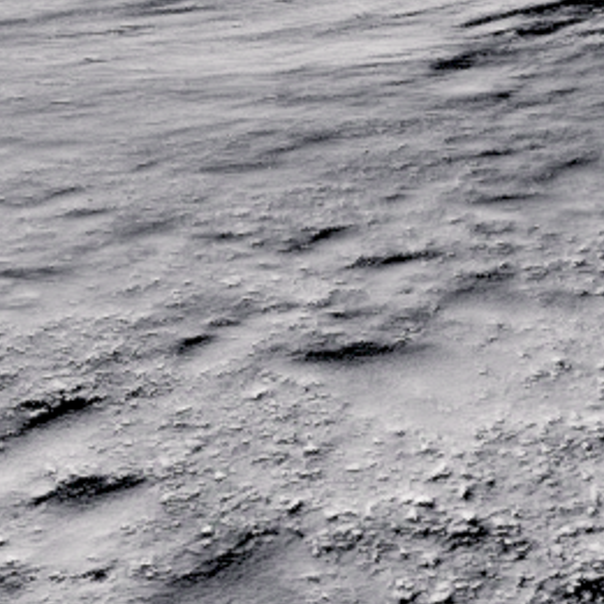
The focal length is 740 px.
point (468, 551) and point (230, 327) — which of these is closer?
point (468, 551)

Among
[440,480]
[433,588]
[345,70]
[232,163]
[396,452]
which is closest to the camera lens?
[433,588]

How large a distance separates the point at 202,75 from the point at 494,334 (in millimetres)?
13419

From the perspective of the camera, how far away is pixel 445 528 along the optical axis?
164 inches

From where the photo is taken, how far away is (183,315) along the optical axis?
698 cm

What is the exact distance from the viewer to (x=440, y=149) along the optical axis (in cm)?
1139

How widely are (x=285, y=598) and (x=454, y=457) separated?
61.9 inches

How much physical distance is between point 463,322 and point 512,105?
26.8 feet

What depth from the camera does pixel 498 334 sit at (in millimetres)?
6336

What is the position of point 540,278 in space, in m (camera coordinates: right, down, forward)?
(2.39, -0.21, 7.28)

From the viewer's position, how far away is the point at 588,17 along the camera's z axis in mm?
19968

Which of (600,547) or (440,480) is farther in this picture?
(440,480)

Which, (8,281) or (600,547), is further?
(8,281)

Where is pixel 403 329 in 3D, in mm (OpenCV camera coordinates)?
(919, 266, 6502)

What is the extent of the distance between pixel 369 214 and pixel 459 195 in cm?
128

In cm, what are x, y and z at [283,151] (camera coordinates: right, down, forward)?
(-24, -230, 1189)

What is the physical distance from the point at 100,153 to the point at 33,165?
1042mm

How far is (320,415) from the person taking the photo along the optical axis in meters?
5.32

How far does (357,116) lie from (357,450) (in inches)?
379

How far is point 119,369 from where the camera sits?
6.11m

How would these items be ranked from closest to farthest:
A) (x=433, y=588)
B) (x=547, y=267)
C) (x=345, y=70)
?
1. (x=433, y=588)
2. (x=547, y=267)
3. (x=345, y=70)

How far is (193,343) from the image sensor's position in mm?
6458

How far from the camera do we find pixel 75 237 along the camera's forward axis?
9.10m
